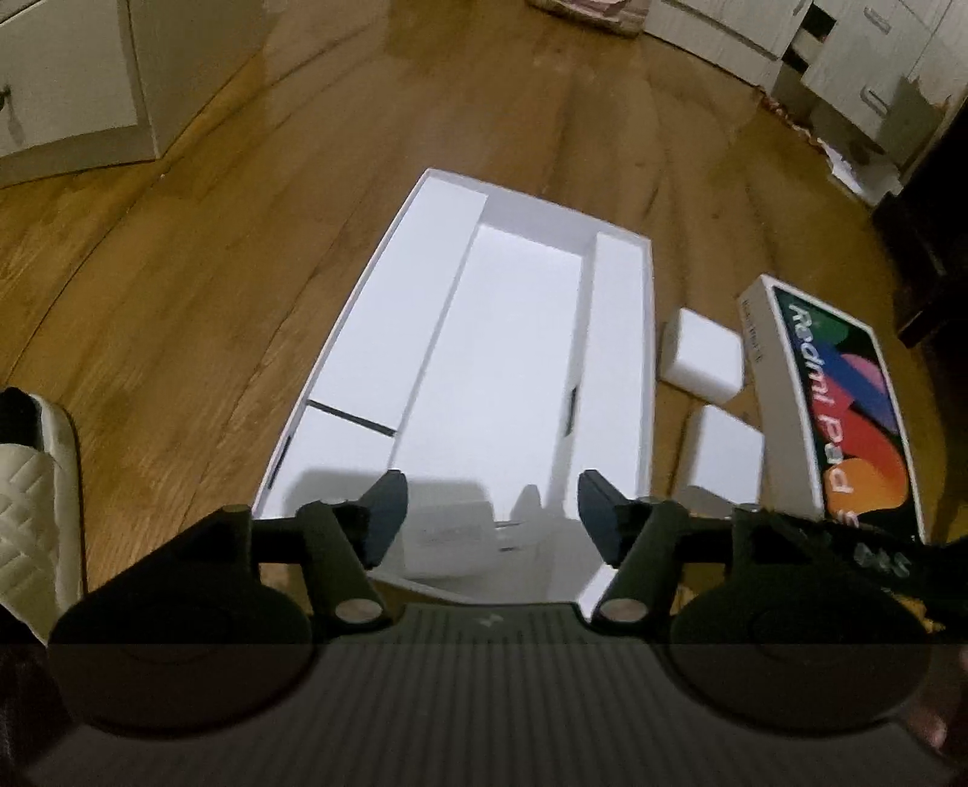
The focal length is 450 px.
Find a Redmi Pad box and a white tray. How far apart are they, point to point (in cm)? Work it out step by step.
Redmi Pad box: pixel (838, 457), depth ≈ 24.4 cm
White tray: pixel (485, 362), depth ≈ 25.6 cm
Difference in the image plane ≈ 25.6 cm
Depth difference = 25.6 − 24.4 = 1.2 cm
Total distance = √(difference in the image plane² + depth difference²) = √(25.6² + 1.2²) = 25.6 cm
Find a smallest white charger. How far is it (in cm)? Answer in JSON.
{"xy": [700, 362], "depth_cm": 26.9}
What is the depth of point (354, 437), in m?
0.191
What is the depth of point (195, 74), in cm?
29.1
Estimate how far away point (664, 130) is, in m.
0.503
